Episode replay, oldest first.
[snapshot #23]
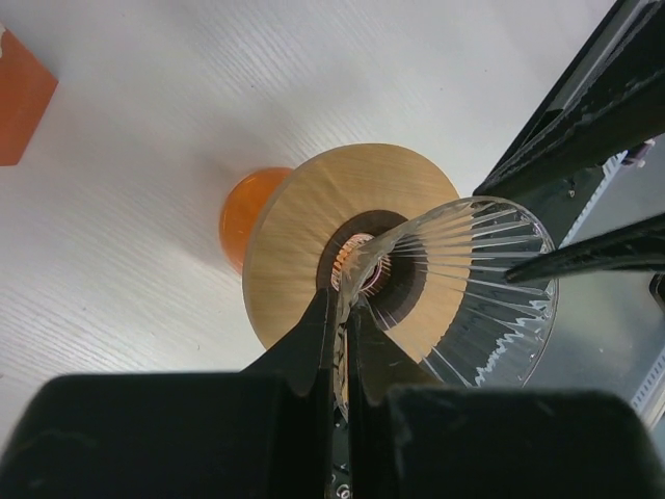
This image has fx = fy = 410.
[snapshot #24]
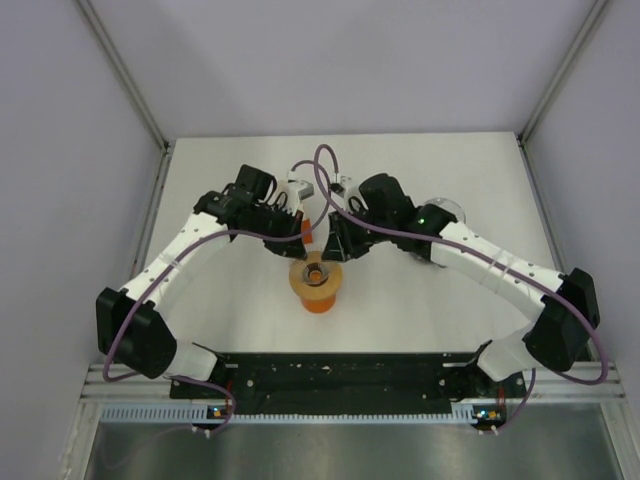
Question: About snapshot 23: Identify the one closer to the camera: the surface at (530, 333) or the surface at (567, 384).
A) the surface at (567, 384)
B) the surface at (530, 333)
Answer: A

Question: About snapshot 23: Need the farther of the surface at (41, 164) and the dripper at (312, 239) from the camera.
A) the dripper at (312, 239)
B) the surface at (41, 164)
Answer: B

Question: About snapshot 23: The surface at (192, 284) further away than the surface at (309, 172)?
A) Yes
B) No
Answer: A

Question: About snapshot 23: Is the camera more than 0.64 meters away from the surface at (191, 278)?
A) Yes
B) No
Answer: B

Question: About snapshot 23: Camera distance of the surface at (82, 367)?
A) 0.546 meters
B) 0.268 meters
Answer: B

